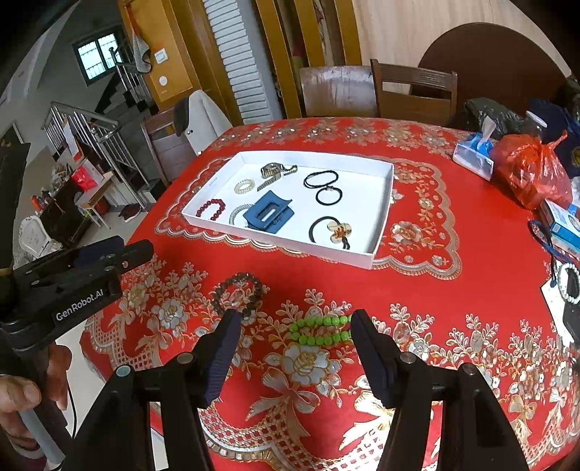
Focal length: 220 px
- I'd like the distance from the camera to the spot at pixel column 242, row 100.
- Around 39.8 inches.
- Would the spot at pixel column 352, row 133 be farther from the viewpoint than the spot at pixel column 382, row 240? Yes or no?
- Yes.
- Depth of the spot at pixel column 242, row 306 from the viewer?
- Around 10.9 inches.
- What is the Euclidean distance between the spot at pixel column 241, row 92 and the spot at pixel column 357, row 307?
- Around 49.6 inches.
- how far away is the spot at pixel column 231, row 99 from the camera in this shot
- Around 39.6 inches.
